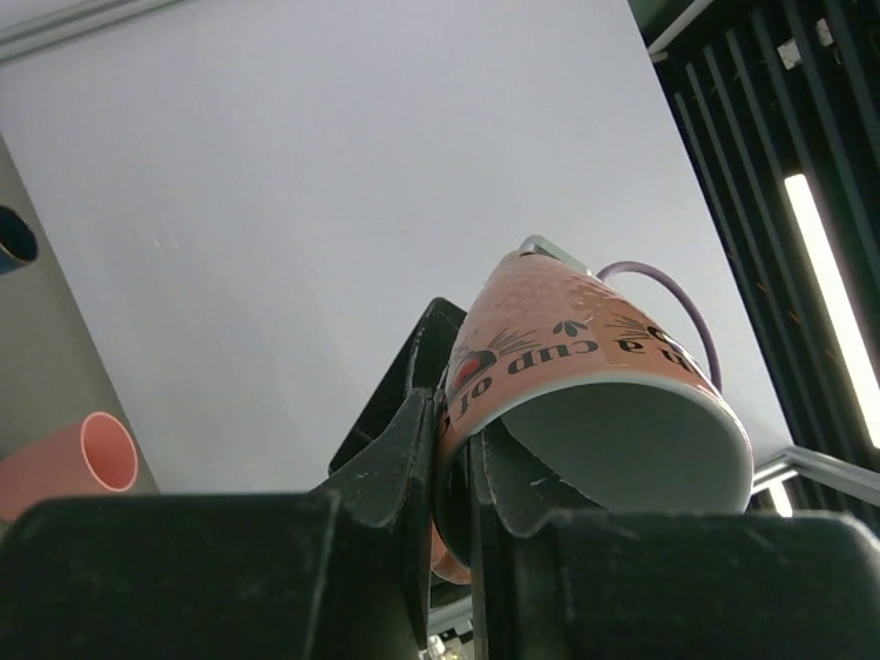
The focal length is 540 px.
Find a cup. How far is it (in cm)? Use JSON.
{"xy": [582, 377], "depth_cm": 10.6}
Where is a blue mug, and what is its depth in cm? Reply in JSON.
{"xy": [19, 250], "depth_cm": 54.7}
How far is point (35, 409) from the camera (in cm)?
57.5
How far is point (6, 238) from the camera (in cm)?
54.3
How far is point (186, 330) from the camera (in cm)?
79.8
